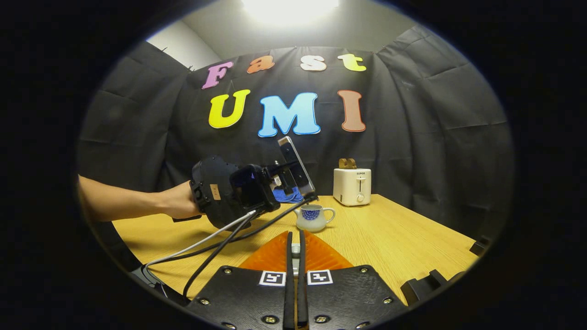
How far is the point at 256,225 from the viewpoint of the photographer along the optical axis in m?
0.368

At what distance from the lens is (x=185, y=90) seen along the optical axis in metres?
0.784

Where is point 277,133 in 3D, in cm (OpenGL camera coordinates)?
(-9.0, 22.4, -78.9)

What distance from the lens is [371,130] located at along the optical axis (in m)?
0.739

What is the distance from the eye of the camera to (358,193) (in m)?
0.518

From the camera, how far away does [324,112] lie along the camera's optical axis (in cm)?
76.4

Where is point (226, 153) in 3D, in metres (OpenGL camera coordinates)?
(-0.408, 0.103, -0.820)

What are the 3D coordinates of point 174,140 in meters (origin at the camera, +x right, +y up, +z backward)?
(-0.831, 0.219, -0.749)

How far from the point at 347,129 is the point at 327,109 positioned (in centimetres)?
17.6

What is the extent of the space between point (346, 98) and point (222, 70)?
1054mm

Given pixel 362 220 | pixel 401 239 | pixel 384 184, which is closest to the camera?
pixel 401 239

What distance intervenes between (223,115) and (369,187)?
950 millimetres

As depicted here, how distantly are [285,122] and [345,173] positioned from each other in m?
0.468

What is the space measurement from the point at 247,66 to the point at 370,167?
1.240 m

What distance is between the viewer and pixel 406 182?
2.065 ft

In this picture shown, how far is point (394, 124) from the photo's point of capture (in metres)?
0.692

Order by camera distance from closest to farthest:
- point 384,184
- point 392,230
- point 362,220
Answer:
point 392,230
point 362,220
point 384,184

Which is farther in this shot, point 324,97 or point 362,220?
point 324,97

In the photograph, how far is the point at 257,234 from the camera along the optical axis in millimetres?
310

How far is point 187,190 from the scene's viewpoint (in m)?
0.185

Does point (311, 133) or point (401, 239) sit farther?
point (311, 133)

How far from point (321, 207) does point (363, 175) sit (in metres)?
0.264
